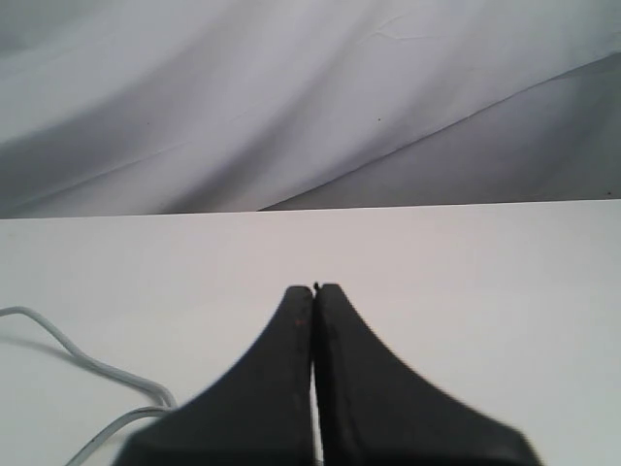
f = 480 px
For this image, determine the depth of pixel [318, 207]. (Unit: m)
About 0.900 m.
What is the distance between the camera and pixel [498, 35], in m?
About 0.832 m.
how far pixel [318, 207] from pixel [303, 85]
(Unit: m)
About 0.226 m, straight-line.
